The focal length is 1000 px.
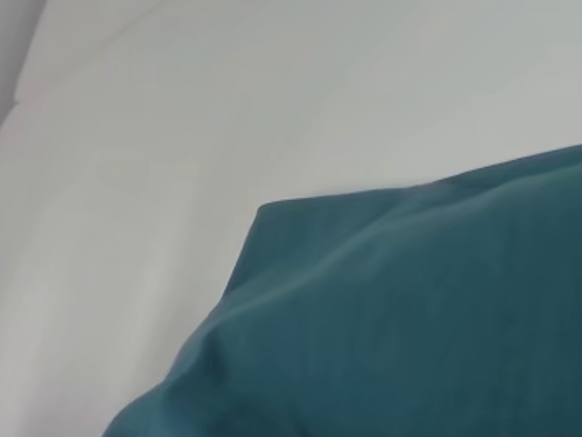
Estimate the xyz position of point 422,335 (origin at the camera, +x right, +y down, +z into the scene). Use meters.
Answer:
(0.036, 0.032, 0.275)

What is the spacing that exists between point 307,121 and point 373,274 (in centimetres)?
19.6

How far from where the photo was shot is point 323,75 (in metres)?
0.48

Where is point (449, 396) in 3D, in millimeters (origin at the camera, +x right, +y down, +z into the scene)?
(42, 47, 268)

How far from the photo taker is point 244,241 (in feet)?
1.53

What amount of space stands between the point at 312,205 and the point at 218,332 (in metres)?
0.14

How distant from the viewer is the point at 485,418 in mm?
262

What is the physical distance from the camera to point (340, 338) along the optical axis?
0.29 metres

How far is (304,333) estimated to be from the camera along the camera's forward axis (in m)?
0.29

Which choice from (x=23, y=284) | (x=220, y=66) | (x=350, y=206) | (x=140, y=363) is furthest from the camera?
(x=23, y=284)

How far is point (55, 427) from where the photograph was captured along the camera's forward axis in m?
0.56

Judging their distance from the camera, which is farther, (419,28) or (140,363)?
(140,363)

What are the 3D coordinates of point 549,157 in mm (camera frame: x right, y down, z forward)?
(84, -20, 336)

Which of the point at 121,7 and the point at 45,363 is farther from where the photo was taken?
the point at 121,7

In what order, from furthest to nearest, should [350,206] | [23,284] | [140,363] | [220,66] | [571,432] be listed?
1. [23,284]
2. [220,66]
3. [140,363]
4. [350,206]
5. [571,432]

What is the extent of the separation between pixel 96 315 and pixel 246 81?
0.533 feet

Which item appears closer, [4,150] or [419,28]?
[419,28]

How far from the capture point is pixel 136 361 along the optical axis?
1.676 ft

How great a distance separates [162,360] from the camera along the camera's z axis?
0.49 meters

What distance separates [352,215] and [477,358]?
5.67 inches

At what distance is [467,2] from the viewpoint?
1.354 feet

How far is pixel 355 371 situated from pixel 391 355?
1.2cm

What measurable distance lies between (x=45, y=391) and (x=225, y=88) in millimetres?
211
